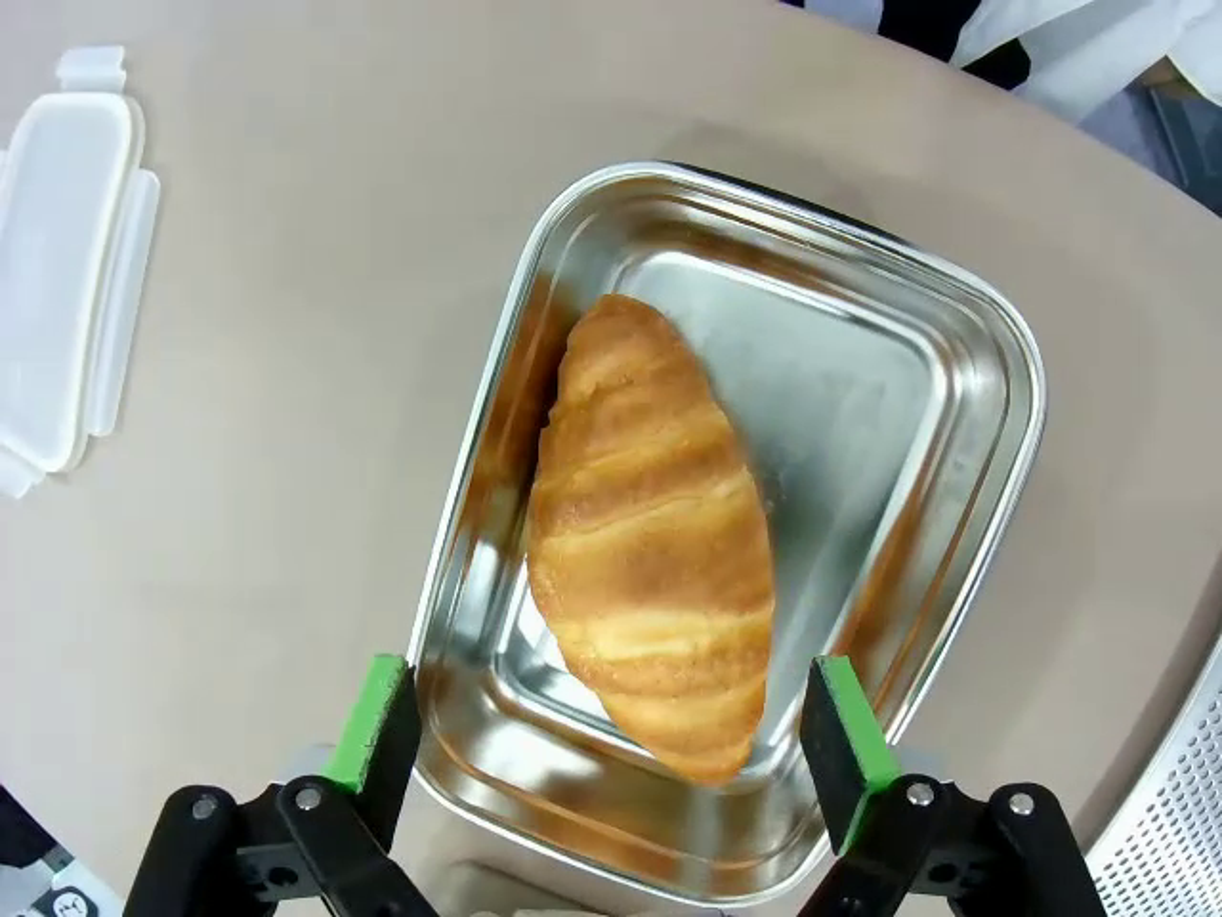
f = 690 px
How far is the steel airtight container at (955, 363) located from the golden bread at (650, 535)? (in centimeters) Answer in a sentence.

In the real scene, the steel airtight container at (955, 363) and the golden bread at (650, 535) are separated by 10.1 cm, point to point.

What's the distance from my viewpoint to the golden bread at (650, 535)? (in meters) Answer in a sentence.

From where the picture was taken, the golden bread at (650, 535) is about 0.170 m away.

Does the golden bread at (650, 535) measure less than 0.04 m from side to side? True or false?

false

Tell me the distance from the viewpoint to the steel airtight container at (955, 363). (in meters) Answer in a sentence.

Looking through the camera, the steel airtight container at (955, 363) is about 0.180 m away.

